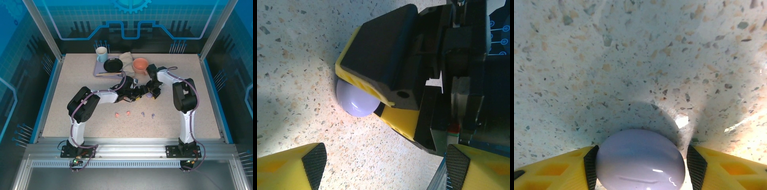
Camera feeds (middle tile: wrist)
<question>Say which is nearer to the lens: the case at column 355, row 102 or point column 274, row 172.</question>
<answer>point column 274, row 172</answer>
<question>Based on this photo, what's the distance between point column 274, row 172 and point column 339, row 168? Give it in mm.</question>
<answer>92</answer>
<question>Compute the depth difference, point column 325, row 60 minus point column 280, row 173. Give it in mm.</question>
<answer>60</answer>
